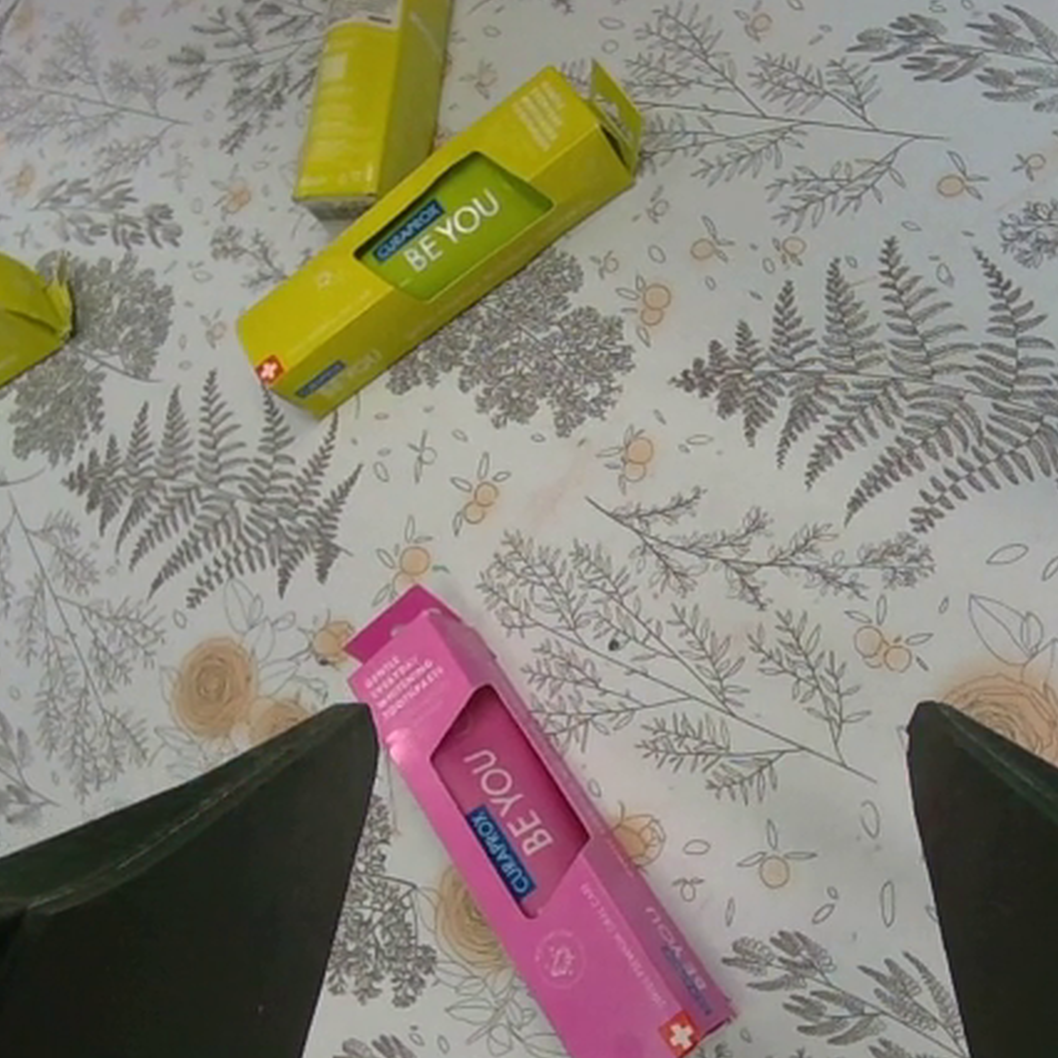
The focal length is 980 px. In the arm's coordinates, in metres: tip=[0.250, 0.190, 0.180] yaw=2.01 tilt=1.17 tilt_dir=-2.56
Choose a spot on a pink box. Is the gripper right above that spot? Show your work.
Pink box: at (627, 997)
Going straight down, the gripper lands at: (815, 798)
Offset right in the image: about -0.050 m
Offset up in the image: about -0.056 m
Image right, in the arm's axes = (cos(yaw), sin(yaw)) = (cos(2.01), sin(2.01)) = (-0.425, 0.905)
Image up, in the arm's axes = (-sin(yaw), cos(yaw)) = (-0.905, -0.425)
Move = offset right * image right + offset up * image up = -0.050 * (-0.425, 0.905) + (-0.056) * (-0.905, -0.425) = (0.072, -0.021) m
Goal = tip + move = (0.250, 0.190) + (0.072, -0.021) = (0.322, 0.169) m
Length of the move = sqrt(0.072^2 + (-0.021)^2) = 0.075 m
Lined up (within 0.02 m)? 0.075 >= 0.02, so no
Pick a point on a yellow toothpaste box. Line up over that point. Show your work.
Yellow toothpaste box: at (555, 152)
Going straight down, the gripper lands at: (815, 798)
Offset right in the image: about -0.078 m
Offset up in the image: about 0.225 m
Image right, in the arm's axes = (cos(yaw), sin(yaw)) = (cos(2.01), sin(2.01)) = (-0.425, 0.905)
Image up, in the arm's axes = (-sin(yaw), cos(yaw)) = (-0.905, -0.425)
Move = offset right * image right + offset up * image up = -0.078 * (-0.425, 0.905) + 0.225 * (-0.905, -0.425) = (-0.170, -0.166) m
Goal = tip + move = (0.250, 0.190) + (-0.170, -0.166) = (0.080, 0.024) m
Length of the move = sqrt((-0.170)^2 + (-0.166)^2) = 0.238 m
Lined up to begin with (within 0.02 m)? 0.238 >= 0.02, so no
